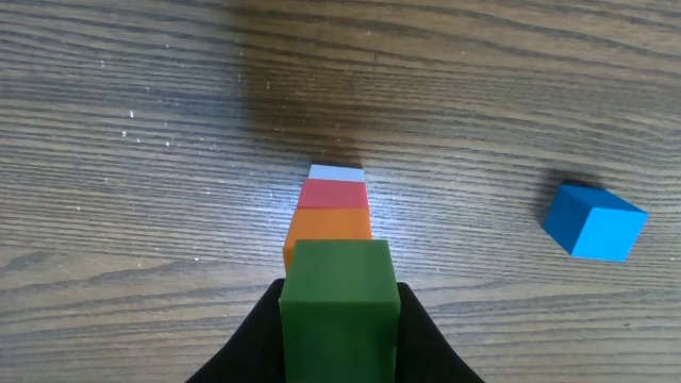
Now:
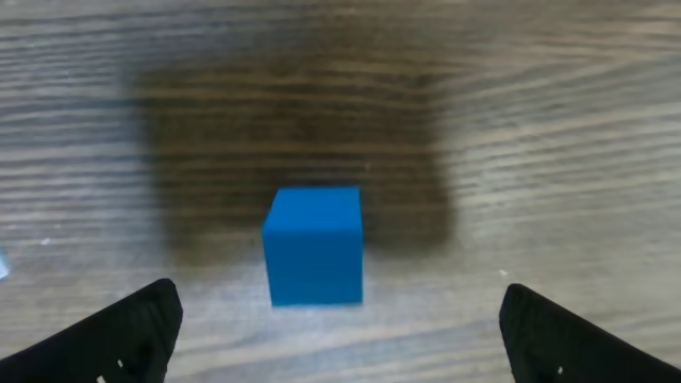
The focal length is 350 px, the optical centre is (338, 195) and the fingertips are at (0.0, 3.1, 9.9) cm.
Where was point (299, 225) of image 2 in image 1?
[611, 208]
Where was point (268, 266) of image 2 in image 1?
[586, 230]
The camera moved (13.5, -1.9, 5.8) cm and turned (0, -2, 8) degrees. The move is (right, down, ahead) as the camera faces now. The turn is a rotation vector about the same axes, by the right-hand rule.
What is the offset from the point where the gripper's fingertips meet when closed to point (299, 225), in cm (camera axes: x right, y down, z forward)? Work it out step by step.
Match in image 1: (611, 208)
Lens distortion: small
Corrected for the turn = (611, 208) rotated by (0, 2, -8) degrees = (630, 168)
Disparity in x = 630 - 299 = 331 px
Pixels from centre = 630 - 338 = 292 px
Depth = (focal length · move right - pixels from centre · move ahead) / disparity = (350 · 13.5 - 292 · 5.8) / 331 = (4725 - 1693.6) / 331 = 3031.4 / 331 = 9.2 cm
Right of the camera = (x - centre x) · depth / focal length = (299 - 338) · 9.2 / 350 = -1.0 cm
Down from the camera = (y - centre y) · depth / focal length = (225 - 195) · 9.2 / 350 = 0.8 cm
From the fingertips = (right, down, depth) - fingertips = (-1.0, 0.8, 9.2) - (0.0, 3.1, 9.9) = (-1.0, -2.3, -0.7) cm
Is that point where the fingertips would close? no
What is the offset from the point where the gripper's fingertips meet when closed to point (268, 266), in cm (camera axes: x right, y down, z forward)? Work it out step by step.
Match in image 1: (586, 230)
Lens distortion: small
Corrected for the turn = (586, 230) rotated by (0, 2, -8) degrees = (607, 194)
Disparity in x = 607 - 268 = 339 px
Pixels from centre = 607 - 338 = 269 px
Depth = (focal length · move right - pixels from centre · move ahead) / disparity = (350 · 13.5 - 269 · 5.8) / 339 = (4725 - 1560.2) / 339 = 3164.8 / 339 = 9.3 cm
Right of the camera = (x - centre x) · depth / focal length = (268 - 338) · 9.3 / 350 = -1.9 cm
Down from the camera = (y - centre y) · depth / focal length = (266 - 195) · 9.3 / 350 = 1.9 cm
From the fingertips = (right, down, depth) - fingertips = (-1.9, 1.9, 9.3) - (0.0, 3.1, 9.9) = (-1.9, -1.2, -0.6) cm
Is that point where the fingertips would close? maybe
